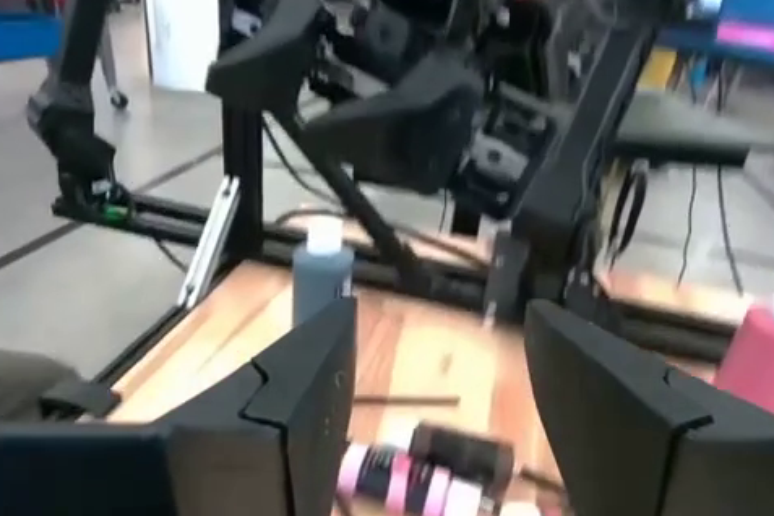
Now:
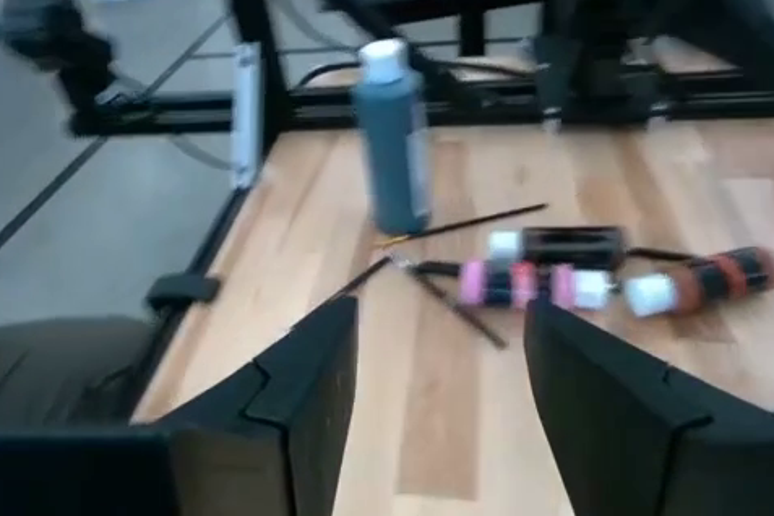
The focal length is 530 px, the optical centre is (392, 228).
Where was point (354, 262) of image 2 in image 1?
hidden
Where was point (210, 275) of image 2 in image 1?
[115, 388]
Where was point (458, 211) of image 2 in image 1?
[375, 385]
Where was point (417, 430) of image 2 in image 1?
out of view
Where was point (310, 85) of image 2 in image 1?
[286, 224]
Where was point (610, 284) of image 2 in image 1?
[487, 505]
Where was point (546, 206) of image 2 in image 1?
[458, 402]
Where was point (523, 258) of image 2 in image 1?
[409, 453]
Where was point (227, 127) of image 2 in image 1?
[196, 245]
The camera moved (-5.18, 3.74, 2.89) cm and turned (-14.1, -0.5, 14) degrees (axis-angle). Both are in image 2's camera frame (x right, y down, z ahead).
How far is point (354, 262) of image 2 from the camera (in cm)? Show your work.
Match in image 1: hidden, so can't triangulate
Depth ~ 44.6 cm
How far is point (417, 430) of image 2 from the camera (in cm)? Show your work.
Match in image 1: out of view, so can't triangulate
Depth ~ 32.7 cm
